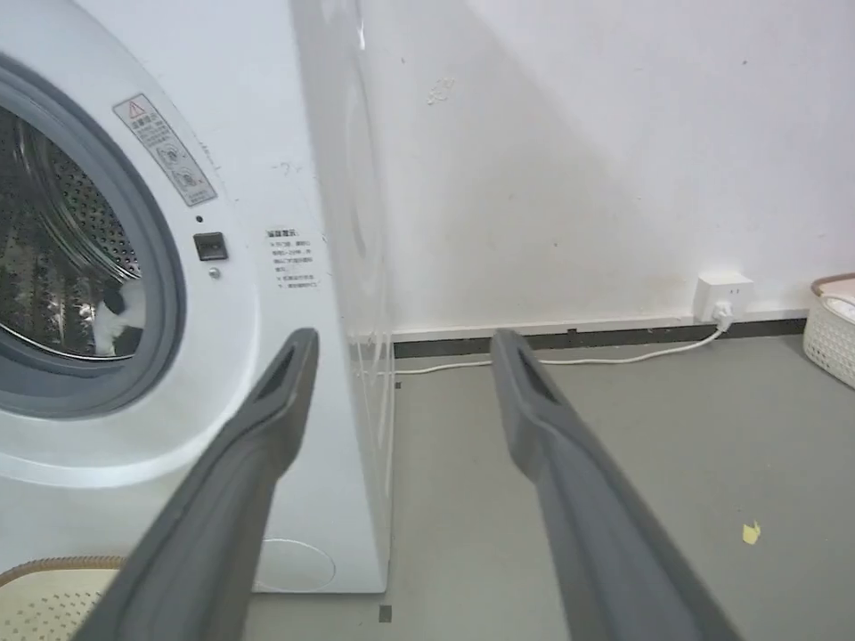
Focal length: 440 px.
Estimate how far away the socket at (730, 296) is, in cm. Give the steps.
Real span ≈ 10.8 cm
Edges: (695, 296), (752, 296)
Apparent span = 752 - 695 = 57 px
Distance from the camera = focal length · real span / apparent span = 440 · 10.8 / 57 = 83.4 cm
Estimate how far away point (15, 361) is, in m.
0.477
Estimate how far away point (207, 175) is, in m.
0.314
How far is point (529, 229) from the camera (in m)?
0.856
